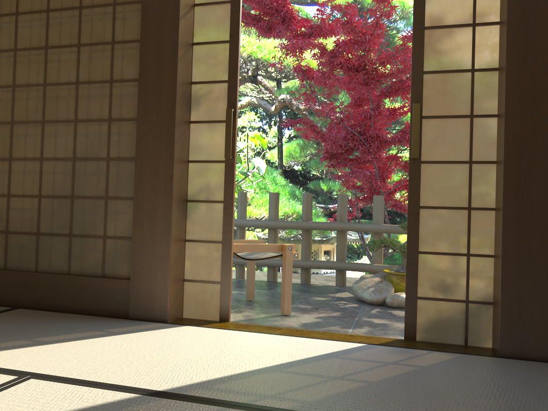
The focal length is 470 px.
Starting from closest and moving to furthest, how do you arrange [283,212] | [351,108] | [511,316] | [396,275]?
1. [511,316]
2. [396,275]
3. [351,108]
4. [283,212]

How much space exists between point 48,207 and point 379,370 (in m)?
2.34

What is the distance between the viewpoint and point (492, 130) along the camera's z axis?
2541mm

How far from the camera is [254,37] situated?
8.97m

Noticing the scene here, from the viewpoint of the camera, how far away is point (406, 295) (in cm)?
262

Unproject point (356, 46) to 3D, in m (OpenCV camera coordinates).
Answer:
(0.84, -1.62, 4.82)

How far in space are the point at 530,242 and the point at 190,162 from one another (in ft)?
6.42

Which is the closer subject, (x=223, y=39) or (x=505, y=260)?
(x=505, y=260)

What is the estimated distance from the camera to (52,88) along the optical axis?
3.16 m

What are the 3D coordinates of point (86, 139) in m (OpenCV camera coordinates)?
(-1.21, -0.43, 3.08)

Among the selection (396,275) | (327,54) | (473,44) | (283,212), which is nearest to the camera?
(473,44)

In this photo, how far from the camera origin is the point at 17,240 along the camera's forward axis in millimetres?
3201

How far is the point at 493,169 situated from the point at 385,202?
3.32 m

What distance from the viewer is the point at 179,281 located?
292 cm

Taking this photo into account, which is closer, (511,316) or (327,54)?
(511,316)

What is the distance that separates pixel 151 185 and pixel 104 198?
0.40 m

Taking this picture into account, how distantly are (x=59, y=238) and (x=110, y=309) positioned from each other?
60 centimetres

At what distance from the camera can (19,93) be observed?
323 cm

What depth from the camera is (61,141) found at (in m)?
3.13

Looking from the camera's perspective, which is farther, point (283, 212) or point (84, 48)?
point (283, 212)

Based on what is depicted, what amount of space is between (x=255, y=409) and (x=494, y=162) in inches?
71.0

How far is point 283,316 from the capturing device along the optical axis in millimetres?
3594

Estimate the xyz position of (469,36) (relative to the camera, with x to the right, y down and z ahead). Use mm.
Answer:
(1066, -920, 2586)
